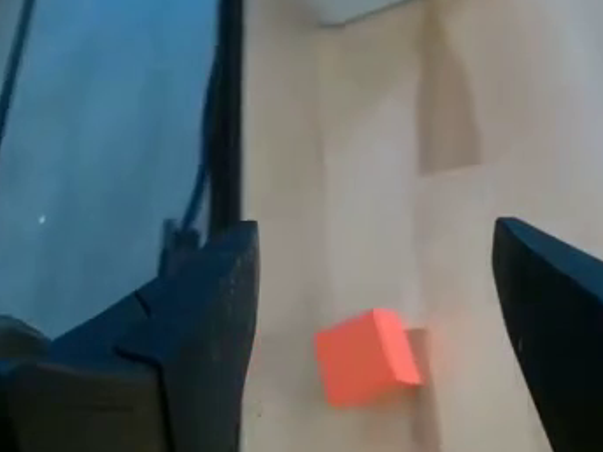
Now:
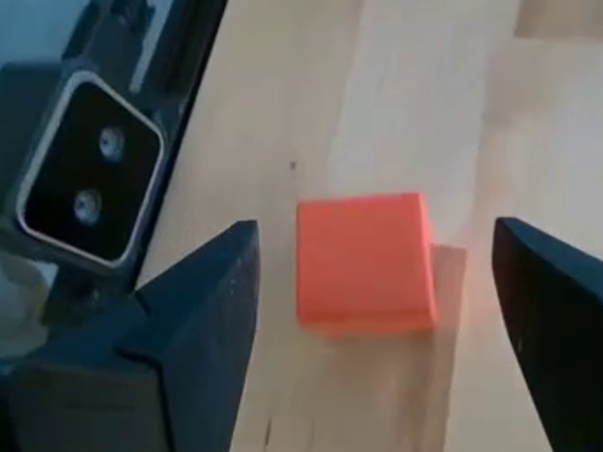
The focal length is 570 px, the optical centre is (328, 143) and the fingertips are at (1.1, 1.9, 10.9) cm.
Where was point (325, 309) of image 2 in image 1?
[343, 390]
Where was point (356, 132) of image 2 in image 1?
[340, 271]
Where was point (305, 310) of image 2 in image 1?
[331, 394]
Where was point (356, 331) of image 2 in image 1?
[367, 399]
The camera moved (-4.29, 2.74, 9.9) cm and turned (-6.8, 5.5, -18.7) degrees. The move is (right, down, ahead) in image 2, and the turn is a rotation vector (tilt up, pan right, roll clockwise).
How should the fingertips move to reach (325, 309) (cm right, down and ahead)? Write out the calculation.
In image 1: (343, 390)
Lens distortion: small
Corrected for the turn = (343, 390) rotated by (6.8, -5.5, 18.7) degrees = (223, 299)
Parallax in x = 223 - 325 = -102 px
Pixels from centre = 223 - 328 = -105 px
Depth = (focal length * move right - pixels from centre * move ahead) / parallax = (570 * (-4.29) - (-105) * 9.9) / (-102) = (-2445.3 - (-1039.5)) / (-102) = -1405.8 / (-102) = 13.8 cm
Right of the camera = (x - centre x) * depth / focal length = (325 - 328) * 13.8 / 570 = -0.1 cm
Down from the camera = (y - centre y) * depth / focal length = (309 - 143) * 13.8 / 570 = 4.0 cm
Offset = (right, down, depth) - fingertips = (-0.1, 4.0, 13.8) - (1.1, 1.9, 10.9) = (-1.2, 2.1, 2.9) cm
Would closing now pinch that exact spot? no
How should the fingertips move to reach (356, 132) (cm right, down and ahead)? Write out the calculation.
In image 1: (340, 271)
Lens distortion: small
Corrected for the turn = (340, 271) rotated by (6.8, -5.5, 18.7) degrees = (256, 191)
Parallax in x = 256 - 356 = -100 px
Pixels from centre = 256 - 328 = -72 px
Depth = (focal length * move right - pixels from centre * move ahead) / parallax = (570 * (-4.29) - (-72) * 9.9) / (-100) = (-2445.3 - (-712.8)) / (-100) = -1732.5 / (-100) = 17.3 cm
Right of the camera = (x - centre x) * depth / focal length = (356 - 328) * 17.3 / 570 = 0.8 cm
Down from the camera = (y - centre y) * depth / focal length = (132 - 143) * 17.3 / 570 = -0.3 cm
Offset = (right, down, depth) - fingertips = (0.8, -0.3, 17.3) - (1.1, 1.9, 10.9) = (-0.3, -2.2, 6.4) cm
Would closing now pinch that exact spot? no
